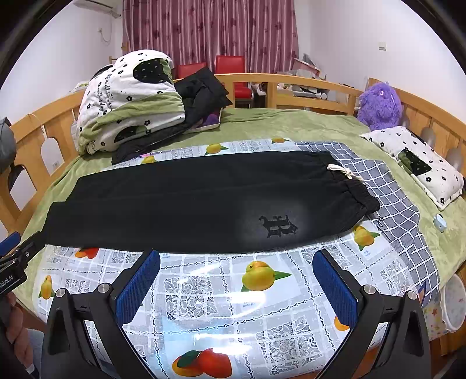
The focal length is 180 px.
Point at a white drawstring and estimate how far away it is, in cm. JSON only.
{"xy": [347, 173], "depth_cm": 43.2}
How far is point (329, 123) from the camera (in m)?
0.931
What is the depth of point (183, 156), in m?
0.599
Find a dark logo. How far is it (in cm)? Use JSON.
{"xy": [277, 226], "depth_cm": 33.9}
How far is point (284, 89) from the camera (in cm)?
155.9
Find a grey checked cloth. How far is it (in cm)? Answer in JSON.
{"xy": [387, 189], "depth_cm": 42.1}
